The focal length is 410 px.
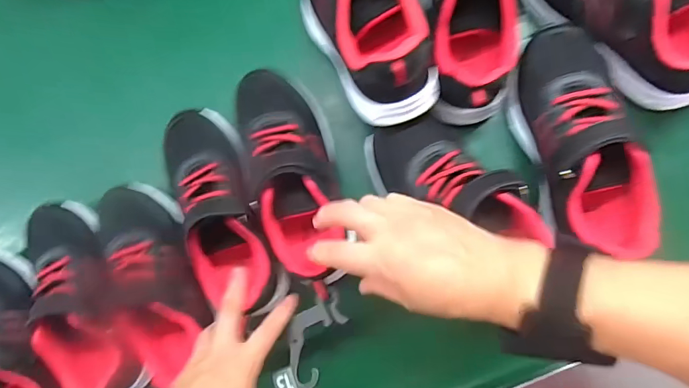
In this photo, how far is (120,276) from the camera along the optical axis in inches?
14.64

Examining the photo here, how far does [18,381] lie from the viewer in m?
0.380

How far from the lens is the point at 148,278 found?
0.372 meters

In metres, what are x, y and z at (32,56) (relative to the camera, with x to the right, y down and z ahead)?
(-0.771, -0.338, 1.000)

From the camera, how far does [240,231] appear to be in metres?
0.357

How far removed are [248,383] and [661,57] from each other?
0.410 m

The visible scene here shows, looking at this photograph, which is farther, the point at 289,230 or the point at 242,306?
the point at 289,230

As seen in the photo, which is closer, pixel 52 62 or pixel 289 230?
pixel 289 230

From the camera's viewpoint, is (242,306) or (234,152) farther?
(234,152)

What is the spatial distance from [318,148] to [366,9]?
0.125 meters

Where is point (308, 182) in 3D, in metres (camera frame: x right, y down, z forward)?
(-0.031, -0.009, 0.346)

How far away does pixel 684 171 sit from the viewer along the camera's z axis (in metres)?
0.409

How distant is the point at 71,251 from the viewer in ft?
1.304

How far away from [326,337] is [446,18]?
0.329 m

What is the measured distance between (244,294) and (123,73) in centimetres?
80.1

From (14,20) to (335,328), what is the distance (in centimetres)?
109.3

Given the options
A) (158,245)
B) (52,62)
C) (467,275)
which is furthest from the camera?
(52,62)

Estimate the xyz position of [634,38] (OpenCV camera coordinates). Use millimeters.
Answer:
(234, -125, 357)

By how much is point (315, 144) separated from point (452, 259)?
0.588 feet

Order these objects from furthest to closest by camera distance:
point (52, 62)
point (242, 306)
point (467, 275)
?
point (52, 62) > point (242, 306) > point (467, 275)

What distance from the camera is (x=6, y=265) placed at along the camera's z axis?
0.425m

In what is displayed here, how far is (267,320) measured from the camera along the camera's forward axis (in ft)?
1.114

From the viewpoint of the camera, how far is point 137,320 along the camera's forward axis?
372mm
